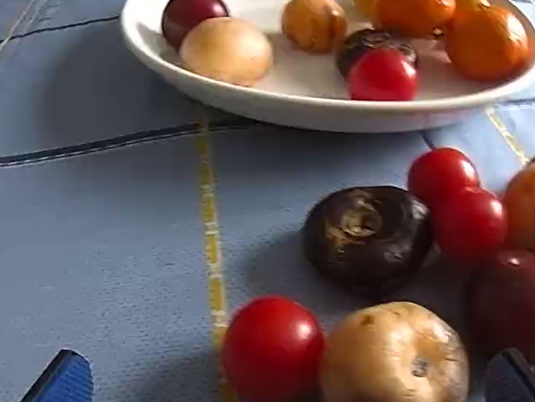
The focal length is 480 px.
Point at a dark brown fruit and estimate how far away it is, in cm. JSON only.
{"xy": [366, 238], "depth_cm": 16.3}
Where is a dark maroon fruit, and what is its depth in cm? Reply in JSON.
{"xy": [522, 305], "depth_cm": 13.1}
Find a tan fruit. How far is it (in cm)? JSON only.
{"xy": [395, 373], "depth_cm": 11.6}
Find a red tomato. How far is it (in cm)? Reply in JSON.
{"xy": [272, 349], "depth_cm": 12.9}
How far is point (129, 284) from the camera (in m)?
0.17
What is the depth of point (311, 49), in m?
0.27
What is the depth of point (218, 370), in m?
0.15
